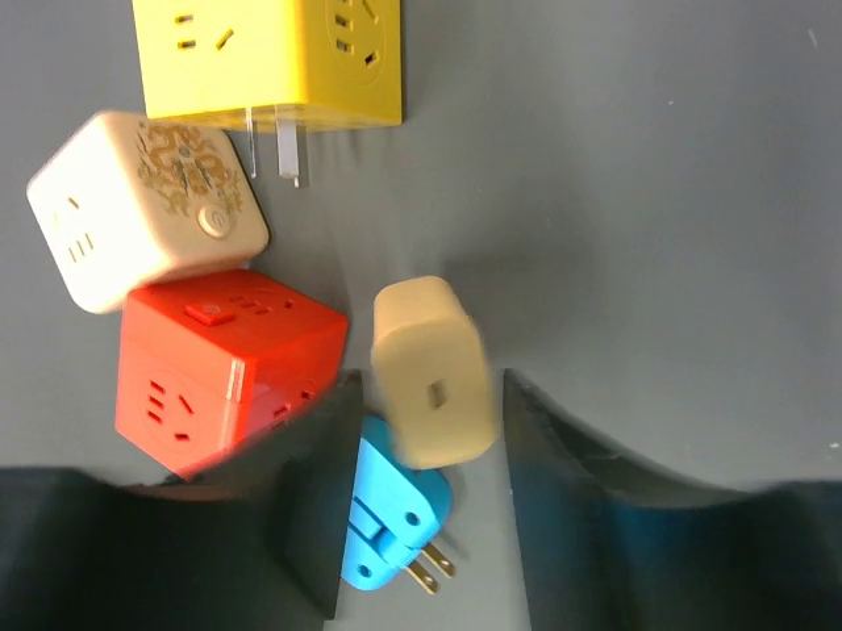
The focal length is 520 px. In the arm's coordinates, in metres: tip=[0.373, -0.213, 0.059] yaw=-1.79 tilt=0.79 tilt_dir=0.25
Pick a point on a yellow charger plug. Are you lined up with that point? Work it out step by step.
Yellow charger plug: pixel (279, 66)
Going straight down, the gripper lands at: (431, 382)
Error right in the image ~ -0.031 m
Error up in the image ~ 0.085 m
Image right, in the arm's axes = (cos(yaw), sin(yaw)) = (cos(-1.79), sin(-1.79)) = (-0.217, -0.976)
Image up, in the arm's axes = (-sin(yaw), cos(yaw)) = (0.976, -0.217)
Move = error right * image right + error up * image up = -0.031 * (-0.217, -0.976) + 0.085 * (0.976, -0.217) = (0.090, 0.012) m
Target = tip + move = (0.373, -0.213) + (0.090, 0.012) = (0.463, -0.201) m
Length of the move = sqrt(0.090**2 + 0.012**2) = 0.091 m
Lined up (within 0.02 m)? 0.091 >= 0.02, so no
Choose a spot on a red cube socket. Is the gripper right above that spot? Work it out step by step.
Red cube socket: pixel (226, 351)
Going straight down, the gripper lands at: (431, 382)
Error right in the image ~ -0.063 m
Error up in the image ~ 0.006 m
Image right, in the arm's axes = (cos(yaw), sin(yaw)) = (cos(-1.79), sin(-1.79)) = (-0.217, -0.976)
Image up, in the arm's axes = (-sin(yaw), cos(yaw)) = (0.976, -0.217)
Move = error right * image right + error up * image up = -0.063 * (-0.217, -0.976) + 0.006 * (0.976, -0.217) = (0.020, 0.060) m
Target = tip + move = (0.373, -0.213) + (0.020, 0.060) = (0.393, -0.153) m
Length of the move = sqrt(0.020**2 + 0.060**2) = 0.063 m
Lined up (within 0.02 m)? 0.063 >= 0.02, so no
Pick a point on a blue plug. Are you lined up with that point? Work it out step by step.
Blue plug: pixel (401, 505)
Going straight down, the gripper lands at: (431, 382)
Error right in the image ~ -0.027 m
Error up in the image ~ -0.061 m
Image right, in the arm's axes = (cos(yaw), sin(yaw)) = (cos(-1.79), sin(-1.79)) = (-0.217, -0.976)
Image up, in the arm's axes = (-sin(yaw), cos(yaw)) = (0.976, -0.217)
Move = error right * image right + error up * image up = -0.027 * (-0.217, -0.976) + (-0.061) * (0.976, -0.217) = (-0.054, 0.040) m
Target = tip + move = (0.373, -0.213) + (-0.054, 0.040) = (0.319, -0.173) m
Length of the move = sqrt((-0.054)**2 + 0.040**2) = 0.067 m
Lined up (within 0.02 m)? 0.067 >= 0.02, so no
